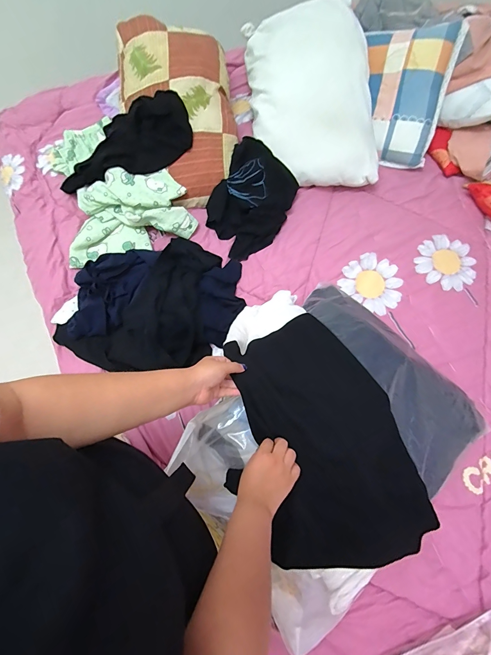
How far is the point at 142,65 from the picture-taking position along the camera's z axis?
0.858 metres

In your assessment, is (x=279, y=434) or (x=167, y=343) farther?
(x=167, y=343)

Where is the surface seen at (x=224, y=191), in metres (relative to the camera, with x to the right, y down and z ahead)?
(-0.055, -0.368, 0.844)

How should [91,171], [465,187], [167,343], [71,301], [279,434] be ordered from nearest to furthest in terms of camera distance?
[279,434]
[167,343]
[71,301]
[91,171]
[465,187]

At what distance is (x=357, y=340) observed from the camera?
2.236 ft

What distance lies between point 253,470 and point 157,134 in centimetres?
83.2

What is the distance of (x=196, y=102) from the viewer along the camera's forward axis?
847 mm

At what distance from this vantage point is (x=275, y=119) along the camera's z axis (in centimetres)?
87.8

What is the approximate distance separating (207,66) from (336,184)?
19.46 inches

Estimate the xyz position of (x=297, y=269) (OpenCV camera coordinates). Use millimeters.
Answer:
(142, -159, 853)

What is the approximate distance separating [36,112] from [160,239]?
607 mm

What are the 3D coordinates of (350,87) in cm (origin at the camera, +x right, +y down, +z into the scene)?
(28.0, -64.0, 83.2)

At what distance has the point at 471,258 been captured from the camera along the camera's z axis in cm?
87.0

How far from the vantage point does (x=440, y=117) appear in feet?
3.032

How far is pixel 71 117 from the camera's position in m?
1.003

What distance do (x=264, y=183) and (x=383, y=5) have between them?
71.4 cm

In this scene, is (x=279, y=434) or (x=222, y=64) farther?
(x=222, y=64)

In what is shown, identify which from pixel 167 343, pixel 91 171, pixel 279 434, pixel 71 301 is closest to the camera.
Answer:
pixel 279 434

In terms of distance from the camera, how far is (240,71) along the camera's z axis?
3.474ft

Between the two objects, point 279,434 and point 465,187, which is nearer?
point 279,434

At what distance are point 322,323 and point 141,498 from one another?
505 mm

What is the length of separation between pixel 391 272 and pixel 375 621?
2.530ft

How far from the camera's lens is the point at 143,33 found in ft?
2.875
